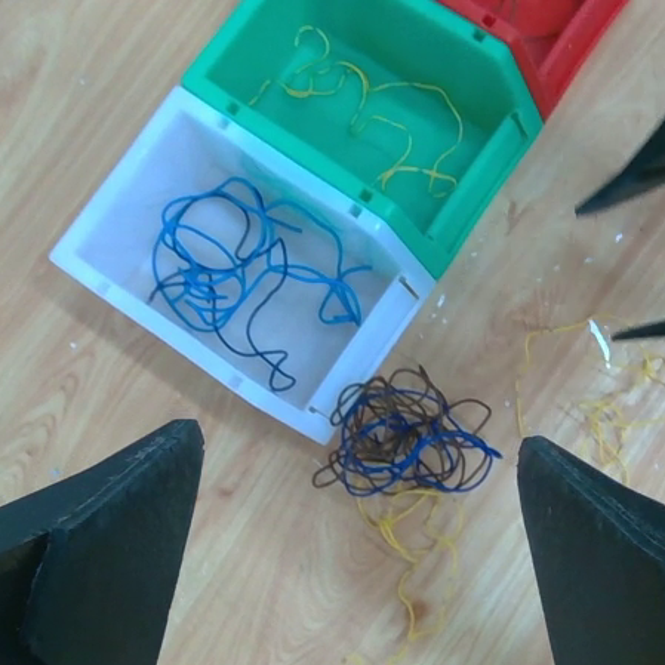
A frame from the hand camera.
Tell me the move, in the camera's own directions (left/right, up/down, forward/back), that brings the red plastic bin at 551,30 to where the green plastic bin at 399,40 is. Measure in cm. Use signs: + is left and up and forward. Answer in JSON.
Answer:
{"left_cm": 9.9, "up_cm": -1.4, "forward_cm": -1.3}
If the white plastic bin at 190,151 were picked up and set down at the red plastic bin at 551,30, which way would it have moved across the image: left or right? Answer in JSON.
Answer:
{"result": "right"}
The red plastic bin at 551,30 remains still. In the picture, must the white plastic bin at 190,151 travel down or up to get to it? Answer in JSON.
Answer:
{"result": "up"}
